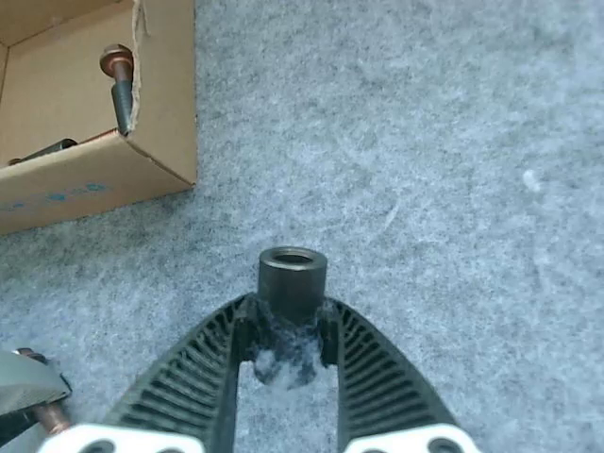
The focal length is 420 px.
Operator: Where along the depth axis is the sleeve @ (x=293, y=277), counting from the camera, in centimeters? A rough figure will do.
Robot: Its depth is about 11 cm.
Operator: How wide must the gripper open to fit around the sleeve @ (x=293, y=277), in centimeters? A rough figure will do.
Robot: About 2 cm, judging by the image.
